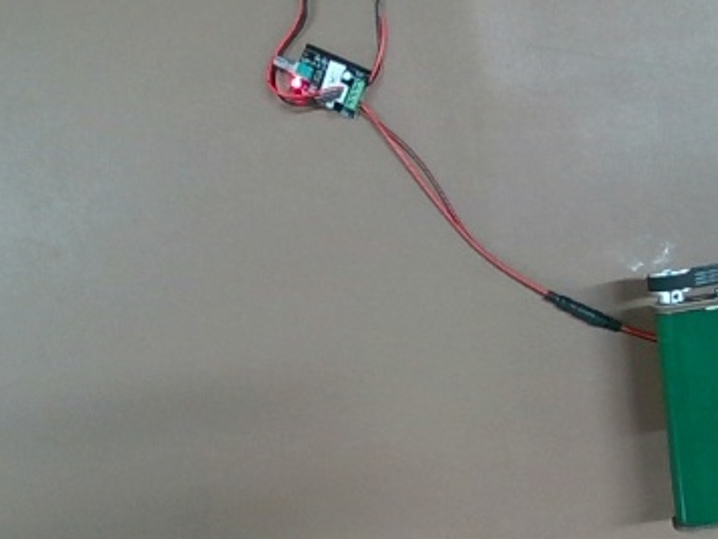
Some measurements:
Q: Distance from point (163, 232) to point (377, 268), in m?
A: Just about 0.156 meters.
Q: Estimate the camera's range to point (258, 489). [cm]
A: Close to 59.3 centimeters.
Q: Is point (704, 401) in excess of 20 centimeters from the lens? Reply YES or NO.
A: YES
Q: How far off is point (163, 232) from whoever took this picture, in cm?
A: That's 58.7 centimeters.
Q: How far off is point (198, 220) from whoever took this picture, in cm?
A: That's 58.5 centimeters.
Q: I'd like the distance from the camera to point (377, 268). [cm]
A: 57.5 centimeters.
